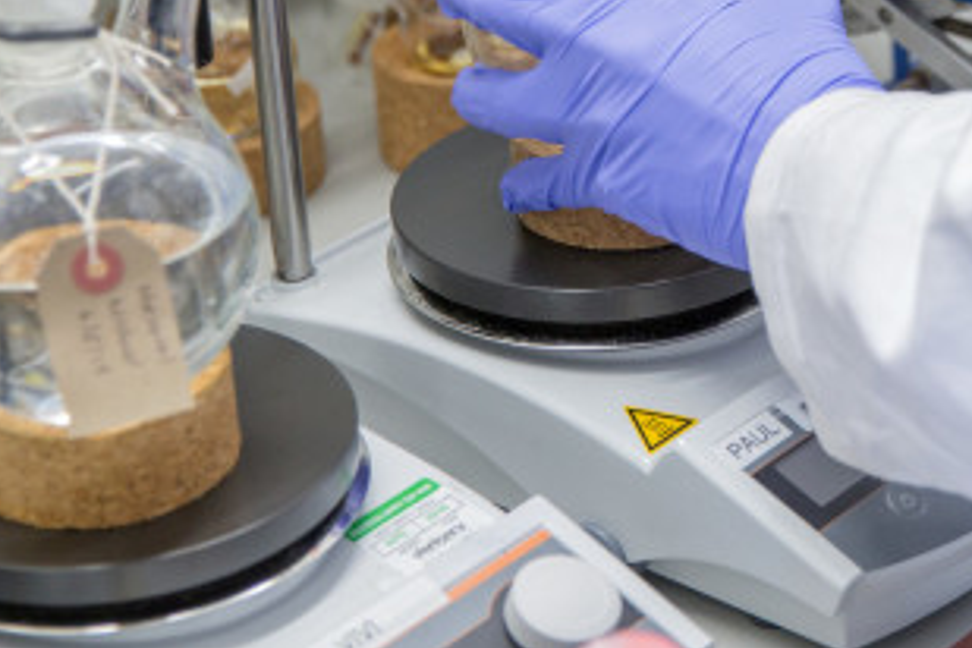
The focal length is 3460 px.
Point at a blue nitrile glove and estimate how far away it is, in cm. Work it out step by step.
Pixel: (640, 70)
Edge pixels: (438, 1), (876, 86)
Size in the image = √((876 - 438)² + (86 - 1)²) = 446 px
True size ≈ 16.7 cm
Distance from the camera = focal length × true size / size in the image = 3460 × 16.7 / 446 = 129.6 cm
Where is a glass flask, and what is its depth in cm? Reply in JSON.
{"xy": [77, 130], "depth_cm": 117.3}
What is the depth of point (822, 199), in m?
1.186
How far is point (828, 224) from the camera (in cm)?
117.9
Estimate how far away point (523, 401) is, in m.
1.345
